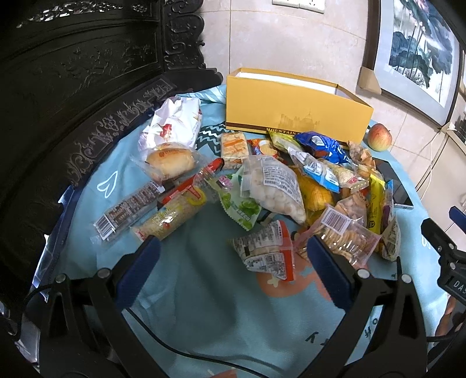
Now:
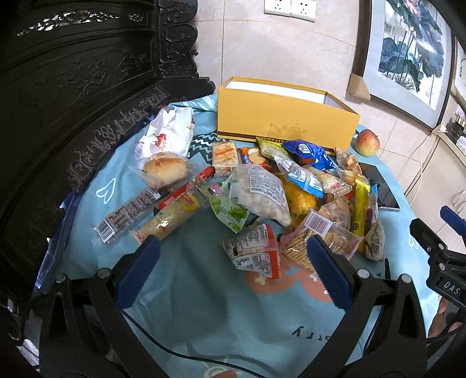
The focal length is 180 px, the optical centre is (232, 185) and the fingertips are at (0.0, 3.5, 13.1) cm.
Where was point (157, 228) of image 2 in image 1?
[160, 224]
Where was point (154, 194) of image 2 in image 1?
[158, 188]
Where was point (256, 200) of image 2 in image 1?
[269, 194]
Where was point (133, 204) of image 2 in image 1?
[135, 198]
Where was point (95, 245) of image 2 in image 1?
[93, 243]
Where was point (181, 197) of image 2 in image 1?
[187, 191]
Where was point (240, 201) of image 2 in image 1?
[252, 194]
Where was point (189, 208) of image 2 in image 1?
[196, 203]
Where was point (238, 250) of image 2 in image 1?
[250, 249]
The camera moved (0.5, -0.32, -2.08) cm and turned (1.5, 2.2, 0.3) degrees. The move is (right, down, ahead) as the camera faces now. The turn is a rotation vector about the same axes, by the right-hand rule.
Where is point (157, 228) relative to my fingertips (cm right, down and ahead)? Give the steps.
Same point in image 1: (160, 224)
Lens distortion: small
Without the rotation = (160, 224) rotated by (-1.5, -2.2, -0.3) degrees = (152, 230)
Parallax in x = 152 - 157 = -5 px, too small to triangulate
Estimated depth ≈ 20.7 cm
Right of the camera ≈ -9.4 cm
Down from the camera ≈ 5.4 cm
Offset = (right, down, depth) - fingertips = (-9.4, 5.4, 20.7) - (0.0, 3.5, 13.1) = (-9.4, 1.9, 7.6) cm
Between the fingers? no
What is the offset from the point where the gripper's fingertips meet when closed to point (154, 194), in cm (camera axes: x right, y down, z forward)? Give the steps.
Same point in image 1: (158, 188)
Lens distortion: small
Without the rotation = (158, 188) rotated by (-1.5, -2.2, -0.3) degrees = (150, 193)
Parallax in x = 150 - 154 = -4 px, too small to triangulate
Estimated depth ≈ 24.9 cm
Right of the camera ≈ -11.5 cm
Down from the camera ≈ 1.4 cm
Offset = (right, down, depth) - fingertips = (-11.5, 1.4, 24.9) - (0.0, 3.5, 13.1) = (-11.5, -2.1, 11.8) cm
Between the fingers? no
